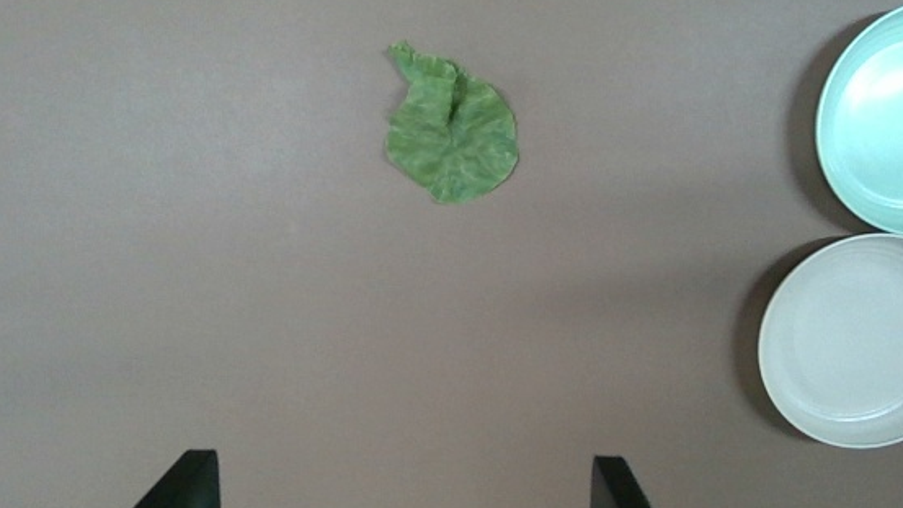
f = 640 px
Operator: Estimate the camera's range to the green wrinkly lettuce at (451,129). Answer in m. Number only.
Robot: 0.549
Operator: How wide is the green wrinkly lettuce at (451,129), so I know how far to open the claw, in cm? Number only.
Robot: 11.1
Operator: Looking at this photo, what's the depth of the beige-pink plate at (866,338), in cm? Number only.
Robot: 57.3
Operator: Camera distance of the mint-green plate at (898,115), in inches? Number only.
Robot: 21.4
